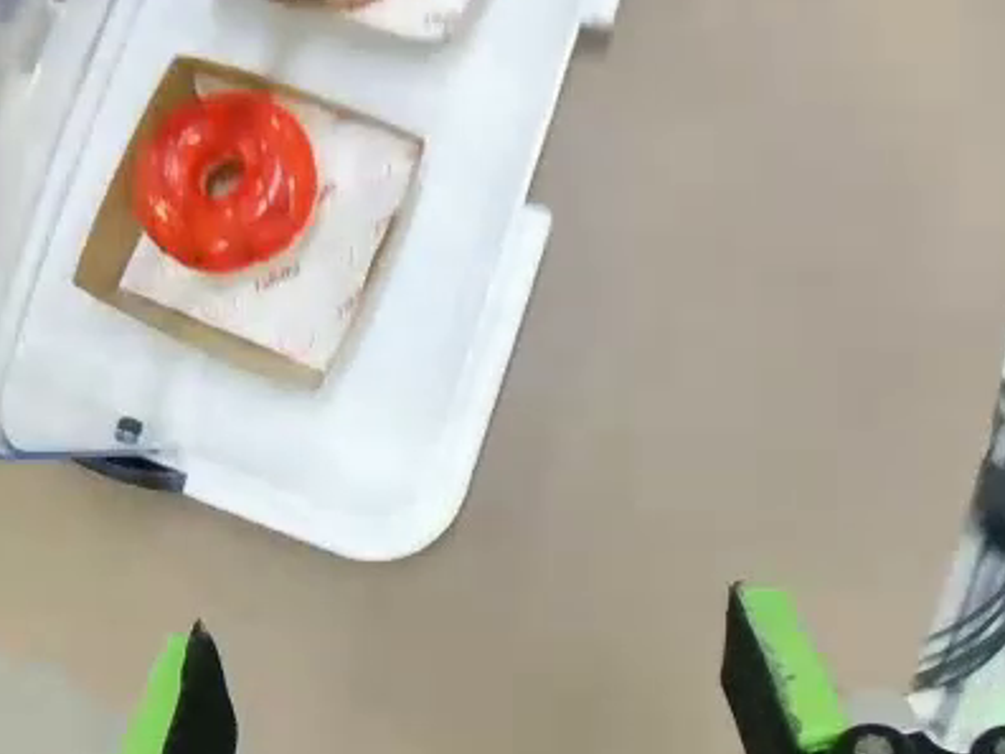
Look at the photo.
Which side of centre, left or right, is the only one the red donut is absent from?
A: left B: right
B
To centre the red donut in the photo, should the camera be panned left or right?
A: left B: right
A
